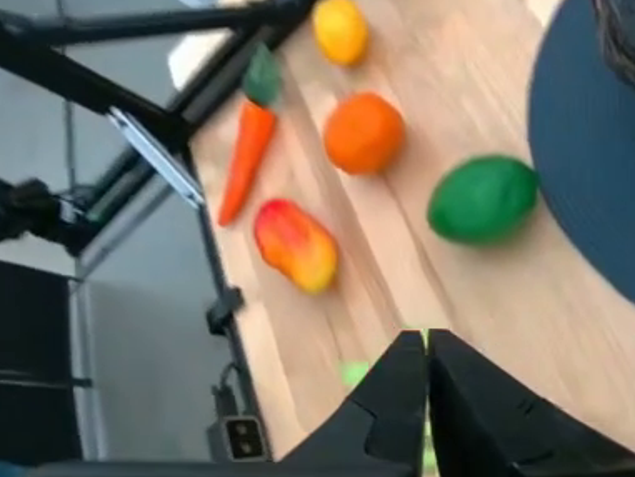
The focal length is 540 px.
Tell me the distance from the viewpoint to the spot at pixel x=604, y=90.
It's 39.5 centimeters away.

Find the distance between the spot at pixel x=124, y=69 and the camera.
The spot at pixel x=124, y=69 sits about 235.2 centimeters away.

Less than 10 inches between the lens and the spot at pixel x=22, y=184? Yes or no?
no

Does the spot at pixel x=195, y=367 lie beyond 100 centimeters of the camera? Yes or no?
yes

